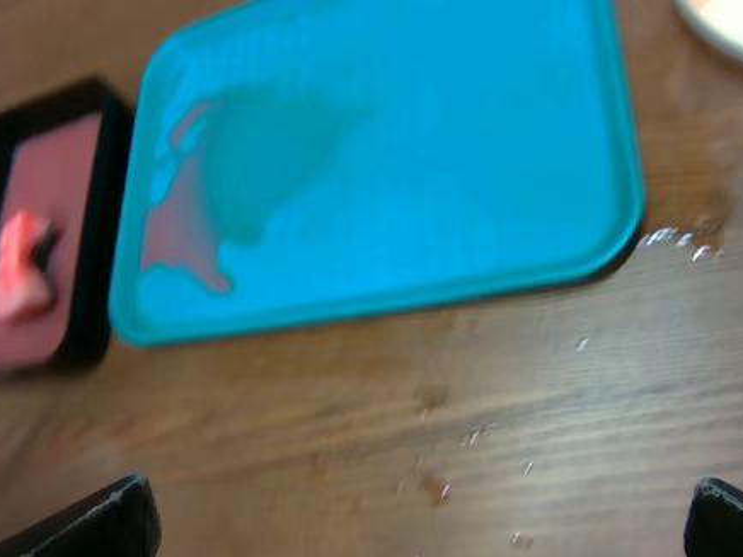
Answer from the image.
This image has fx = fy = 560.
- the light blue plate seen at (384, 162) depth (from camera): 40.1 cm
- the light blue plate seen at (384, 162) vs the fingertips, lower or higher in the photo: higher
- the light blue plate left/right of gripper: left
